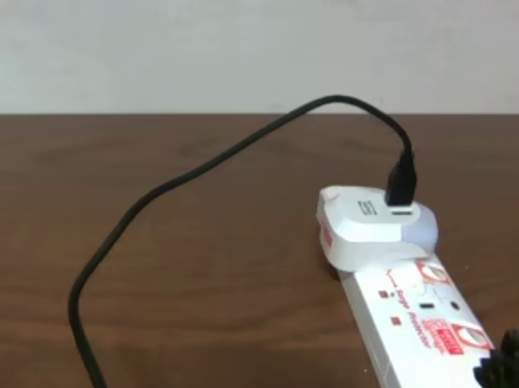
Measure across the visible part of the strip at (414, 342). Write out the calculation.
True size ≈ 6.6 cm
Edge pixels: (372, 360), (474, 318)
Apparent size = √((474 - 372)² + (360 - 318)²) = 110 px
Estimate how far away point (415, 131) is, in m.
0.581
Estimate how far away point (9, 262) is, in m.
0.388
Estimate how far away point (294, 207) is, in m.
0.454
